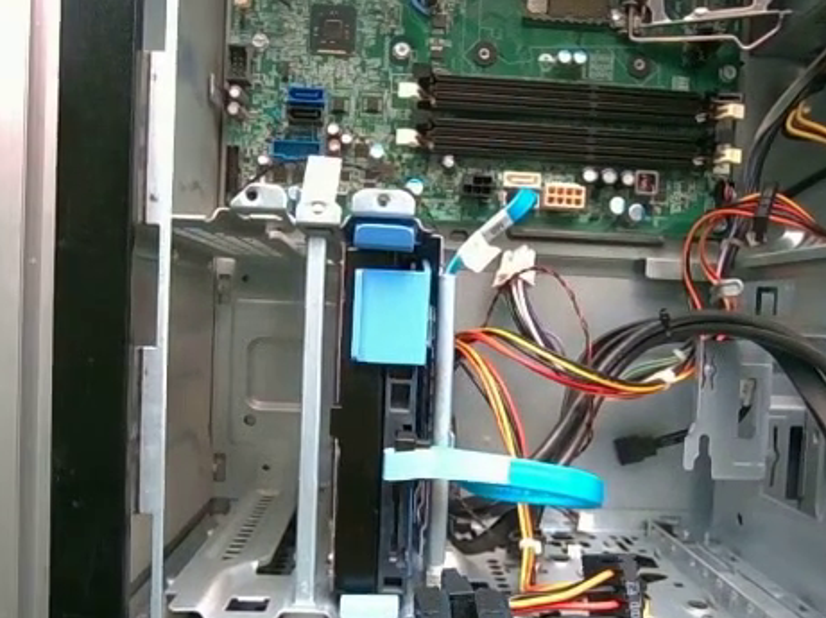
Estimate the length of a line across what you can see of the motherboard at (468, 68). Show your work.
Physical span: about 24.1 cm
Opposite edges: (229, 62), (739, 76)
Span in the image = sqrt((739 - 229)^2 + (76 - 62)^2) = 510 px
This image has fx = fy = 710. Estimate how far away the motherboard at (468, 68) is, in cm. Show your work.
Distance = focal length * physical span / span in the image = 710 * 24.1 / 510 = 33.6 cm
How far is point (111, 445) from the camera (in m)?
0.179
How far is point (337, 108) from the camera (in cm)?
32.9
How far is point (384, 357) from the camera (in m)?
0.198
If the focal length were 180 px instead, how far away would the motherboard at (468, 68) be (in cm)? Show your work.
Distance = focal length * physical span / span in the image = 180 * 24.1 / 510 = 8.5 cm
